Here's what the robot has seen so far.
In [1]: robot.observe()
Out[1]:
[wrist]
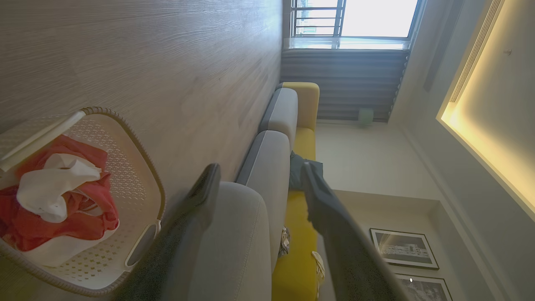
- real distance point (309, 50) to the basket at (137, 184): 3.2 m
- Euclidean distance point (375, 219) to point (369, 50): 2.4 m
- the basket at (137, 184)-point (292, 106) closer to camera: the basket at (137, 184)
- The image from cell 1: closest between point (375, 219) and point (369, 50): point (375, 219)
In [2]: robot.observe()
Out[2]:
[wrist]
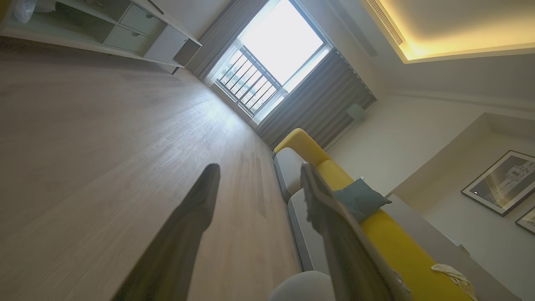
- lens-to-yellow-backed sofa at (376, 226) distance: 1.6 m
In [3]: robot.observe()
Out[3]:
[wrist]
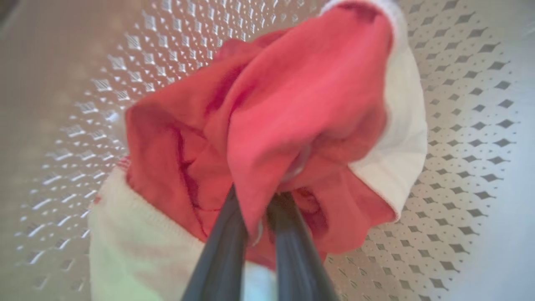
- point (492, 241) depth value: 0.1 m
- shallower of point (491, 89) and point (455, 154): point (491, 89)
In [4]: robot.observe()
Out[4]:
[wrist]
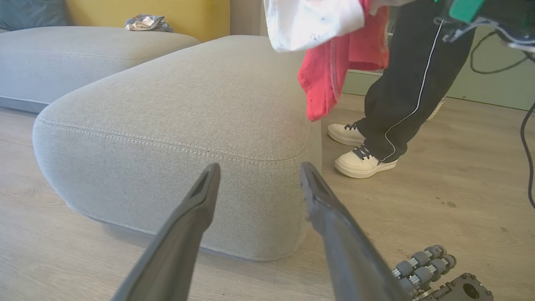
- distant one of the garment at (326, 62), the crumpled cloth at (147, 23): the crumpled cloth
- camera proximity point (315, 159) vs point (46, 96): point (315, 159)
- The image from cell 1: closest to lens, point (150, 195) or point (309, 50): point (150, 195)
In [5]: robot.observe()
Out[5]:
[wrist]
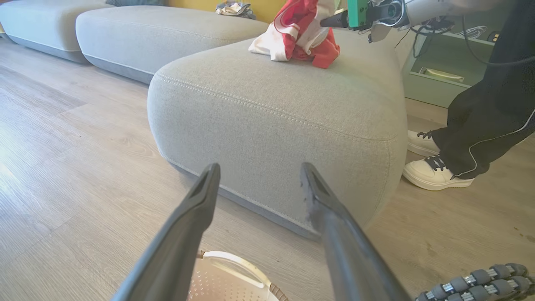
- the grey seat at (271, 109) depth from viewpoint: 0.4 m
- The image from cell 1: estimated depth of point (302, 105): 2.8 m
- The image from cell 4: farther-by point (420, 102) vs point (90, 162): 0.3 m
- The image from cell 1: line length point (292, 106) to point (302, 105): 0.6 m
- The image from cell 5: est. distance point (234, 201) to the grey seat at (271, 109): 0.3 m
